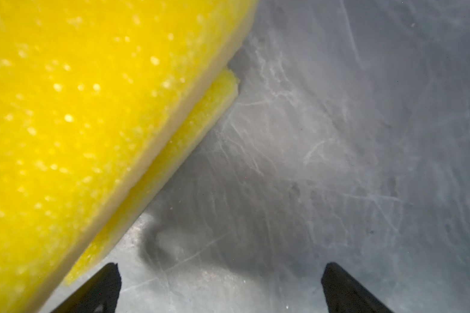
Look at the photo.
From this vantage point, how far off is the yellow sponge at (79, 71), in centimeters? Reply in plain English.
From the viewpoint of this photo, the yellow sponge at (79, 71) is 4.4 centimetres away.

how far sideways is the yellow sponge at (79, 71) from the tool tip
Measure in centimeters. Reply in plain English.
The sideways correction needed to align the end effector with the yellow sponge at (79, 71) is 3.1 centimetres to the left.

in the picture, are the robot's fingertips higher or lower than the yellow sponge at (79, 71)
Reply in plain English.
In the picture, the robot's fingertips appear lower than the yellow sponge at (79, 71).

